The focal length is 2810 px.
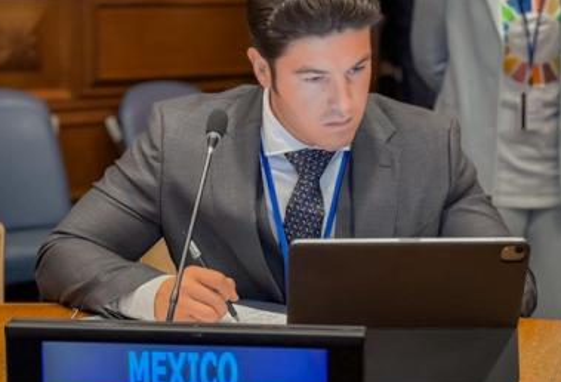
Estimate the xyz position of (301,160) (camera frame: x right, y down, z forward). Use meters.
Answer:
(0.04, -0.05, 4.91)

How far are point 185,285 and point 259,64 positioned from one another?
68 cm

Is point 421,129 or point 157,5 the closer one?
point 421,129

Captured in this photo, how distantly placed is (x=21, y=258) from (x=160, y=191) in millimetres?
3316

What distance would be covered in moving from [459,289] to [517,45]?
3.79 metres

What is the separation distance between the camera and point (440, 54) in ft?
26.5

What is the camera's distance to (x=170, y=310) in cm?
407

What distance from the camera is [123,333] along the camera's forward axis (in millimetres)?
3552

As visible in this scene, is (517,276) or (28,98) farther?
(28,98)

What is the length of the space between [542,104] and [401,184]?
278 centimetres

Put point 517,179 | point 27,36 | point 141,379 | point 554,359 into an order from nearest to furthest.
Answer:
1. point 141,379
2. point 554,359
3. point 517,179
4. point 27,36

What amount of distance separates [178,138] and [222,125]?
2.22ft

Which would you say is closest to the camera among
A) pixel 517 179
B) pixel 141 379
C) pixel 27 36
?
pixel 141 379

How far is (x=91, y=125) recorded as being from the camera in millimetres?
9831

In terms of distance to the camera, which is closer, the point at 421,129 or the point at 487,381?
the point at 487,381

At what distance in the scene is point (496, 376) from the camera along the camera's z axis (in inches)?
159

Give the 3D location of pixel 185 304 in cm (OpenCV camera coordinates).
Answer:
(-14, 17, 422)

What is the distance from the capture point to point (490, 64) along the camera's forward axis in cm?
764

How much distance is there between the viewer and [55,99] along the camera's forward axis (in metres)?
9.65

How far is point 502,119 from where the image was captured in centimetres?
766

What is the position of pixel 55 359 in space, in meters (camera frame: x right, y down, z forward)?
(-0.29, 0.22, 3.63)

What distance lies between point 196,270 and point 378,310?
0.48m

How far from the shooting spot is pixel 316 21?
181 inches
